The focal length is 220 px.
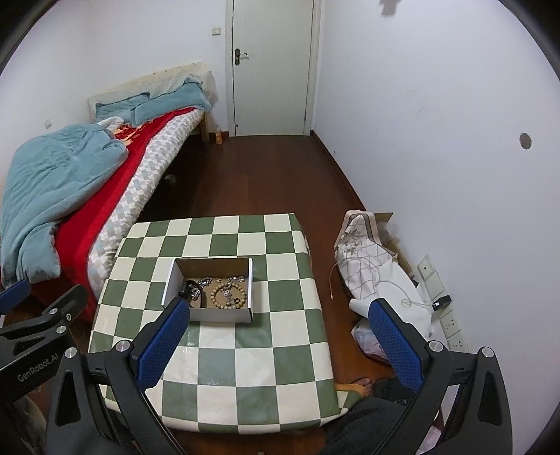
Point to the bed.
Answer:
(88, 196)

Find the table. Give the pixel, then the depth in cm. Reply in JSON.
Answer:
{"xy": [217, 368], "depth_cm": 35.4}

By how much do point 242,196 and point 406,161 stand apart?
106.0cm

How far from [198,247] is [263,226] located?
0.194 metres

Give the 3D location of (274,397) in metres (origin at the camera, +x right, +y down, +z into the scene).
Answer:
(-0.008, 0.296, 0.320)

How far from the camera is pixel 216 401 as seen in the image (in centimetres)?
30.5

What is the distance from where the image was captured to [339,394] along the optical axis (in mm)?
364

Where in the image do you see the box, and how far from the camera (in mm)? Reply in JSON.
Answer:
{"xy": [224, 314], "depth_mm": 392}

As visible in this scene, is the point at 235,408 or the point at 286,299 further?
the point at 286,299

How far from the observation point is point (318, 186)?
1591mm

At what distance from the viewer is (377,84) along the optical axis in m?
0.900

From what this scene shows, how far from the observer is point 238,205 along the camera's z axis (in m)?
1.393

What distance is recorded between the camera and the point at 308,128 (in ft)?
7.440

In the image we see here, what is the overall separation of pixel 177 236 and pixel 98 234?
30.6 centimetres

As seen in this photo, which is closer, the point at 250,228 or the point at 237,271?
the point at 237,271

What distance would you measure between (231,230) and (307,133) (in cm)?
213.8

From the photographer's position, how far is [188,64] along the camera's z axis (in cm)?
150.6

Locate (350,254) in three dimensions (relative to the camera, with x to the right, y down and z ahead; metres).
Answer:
(0.297, 0.070, 0.861)

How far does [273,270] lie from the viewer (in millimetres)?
523
